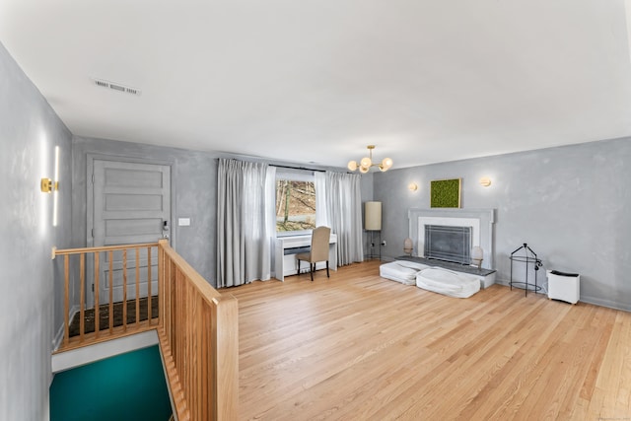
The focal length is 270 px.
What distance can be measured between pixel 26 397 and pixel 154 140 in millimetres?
2984

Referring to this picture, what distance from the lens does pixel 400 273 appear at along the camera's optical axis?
496 cm

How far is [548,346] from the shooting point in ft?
8.84

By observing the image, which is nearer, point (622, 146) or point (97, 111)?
point (97, 111)

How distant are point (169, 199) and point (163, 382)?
96.5 inches

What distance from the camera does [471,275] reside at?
4617 millimetres

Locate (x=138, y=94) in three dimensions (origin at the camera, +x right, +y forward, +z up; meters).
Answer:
(-1.46, 2.24, 0.96)

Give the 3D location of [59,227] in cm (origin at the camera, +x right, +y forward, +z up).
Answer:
(-269, 286, -18)

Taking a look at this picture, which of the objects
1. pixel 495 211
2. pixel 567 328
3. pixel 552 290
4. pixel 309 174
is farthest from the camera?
pixel 309 174

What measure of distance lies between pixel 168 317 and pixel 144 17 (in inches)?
96.3

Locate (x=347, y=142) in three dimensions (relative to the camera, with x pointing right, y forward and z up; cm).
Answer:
(45, 382, 95)

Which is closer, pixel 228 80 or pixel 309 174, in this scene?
pixel 228 80

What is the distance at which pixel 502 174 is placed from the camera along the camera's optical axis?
15.6 ft

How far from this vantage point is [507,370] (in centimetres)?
230

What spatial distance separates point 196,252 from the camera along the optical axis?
4449mm

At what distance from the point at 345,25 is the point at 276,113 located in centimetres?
142

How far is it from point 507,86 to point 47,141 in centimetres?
385

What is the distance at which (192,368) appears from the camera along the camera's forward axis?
1554 millimetres

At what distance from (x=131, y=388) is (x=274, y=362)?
1.78m

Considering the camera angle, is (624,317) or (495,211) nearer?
(624,317)

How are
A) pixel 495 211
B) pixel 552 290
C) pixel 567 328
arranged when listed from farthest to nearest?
pixel 495 211, pixel 552 290, pixel 567 328

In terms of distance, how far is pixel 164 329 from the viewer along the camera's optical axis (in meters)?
2.83

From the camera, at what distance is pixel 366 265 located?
6289 mm
